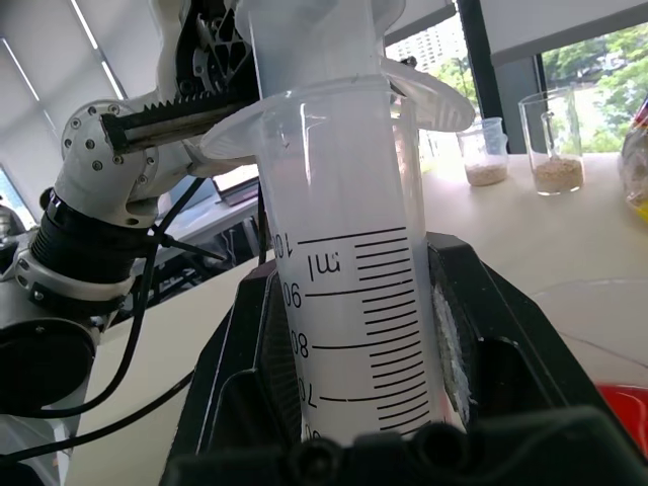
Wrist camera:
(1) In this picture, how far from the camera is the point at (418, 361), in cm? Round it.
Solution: 8 centimeters
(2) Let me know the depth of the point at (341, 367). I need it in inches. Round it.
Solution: 3 inches
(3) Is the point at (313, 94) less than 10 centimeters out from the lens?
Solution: yes
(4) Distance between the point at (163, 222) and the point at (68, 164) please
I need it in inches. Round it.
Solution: 3 inches
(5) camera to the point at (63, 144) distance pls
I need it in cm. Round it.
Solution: 20 centimeters
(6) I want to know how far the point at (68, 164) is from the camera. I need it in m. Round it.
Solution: 0.21 meters
